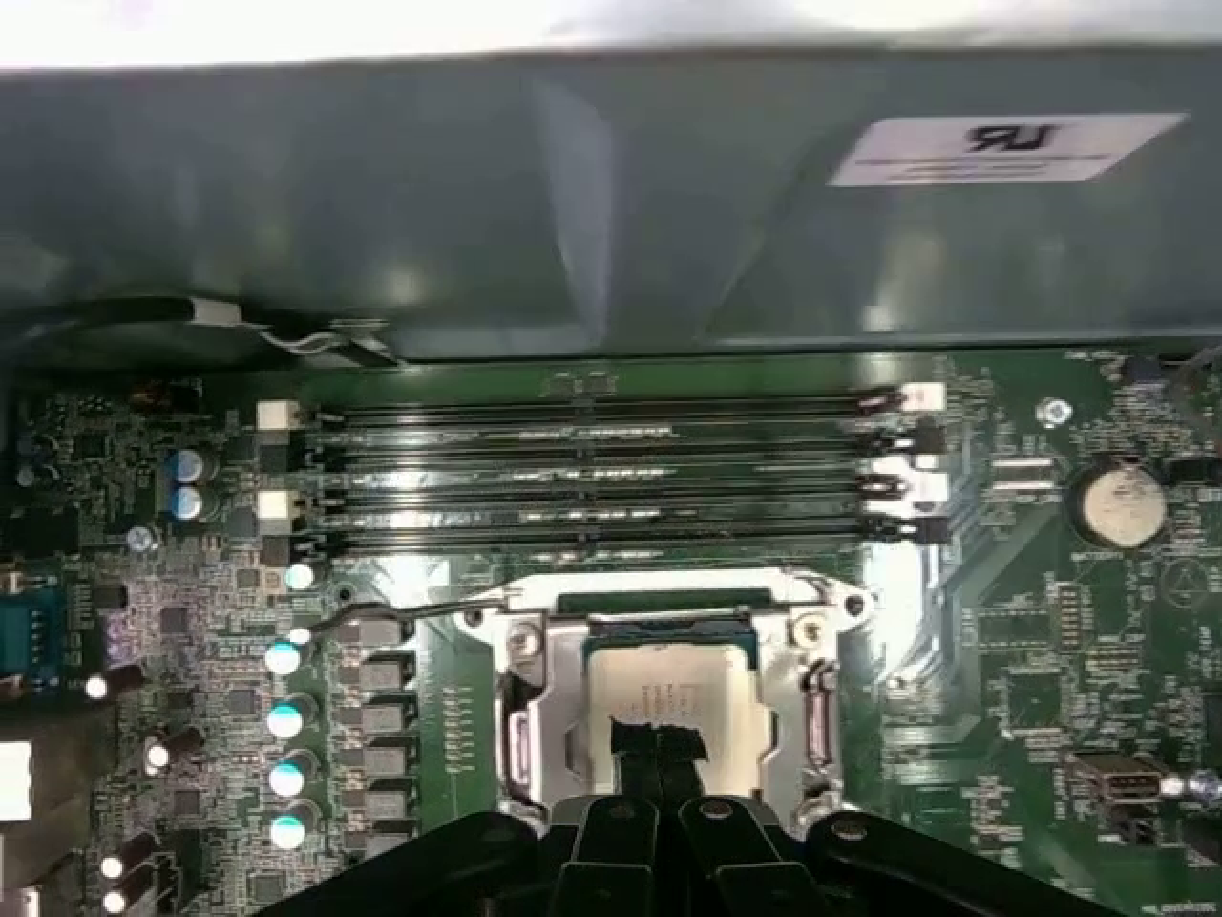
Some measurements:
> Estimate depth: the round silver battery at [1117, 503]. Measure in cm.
Looks like 18.4 centimeters.
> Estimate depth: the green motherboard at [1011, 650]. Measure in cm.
Looks like 19.0 centimeters.
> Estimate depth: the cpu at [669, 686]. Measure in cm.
Looks like 18.0 centimeters.
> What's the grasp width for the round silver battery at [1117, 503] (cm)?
That'd be about 2.2 centimeters.
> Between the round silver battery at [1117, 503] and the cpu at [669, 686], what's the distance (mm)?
~119 millimeters
